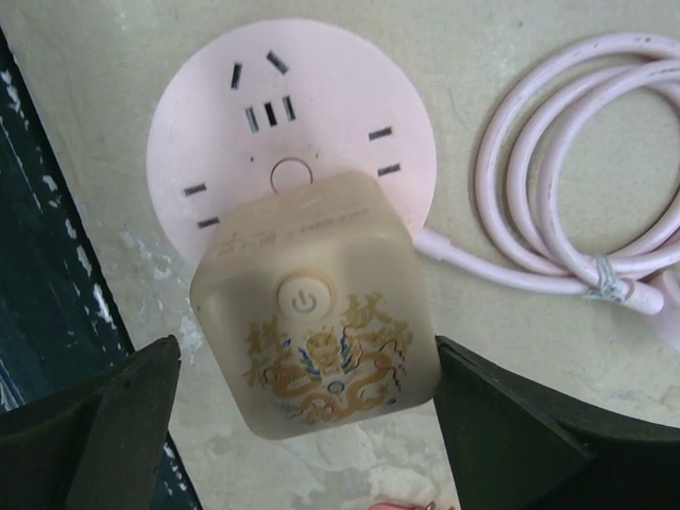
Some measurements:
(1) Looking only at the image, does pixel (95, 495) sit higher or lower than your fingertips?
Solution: lower
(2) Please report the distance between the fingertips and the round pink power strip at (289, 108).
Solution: approx 7.6 centimetres
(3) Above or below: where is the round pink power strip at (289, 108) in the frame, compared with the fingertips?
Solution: above
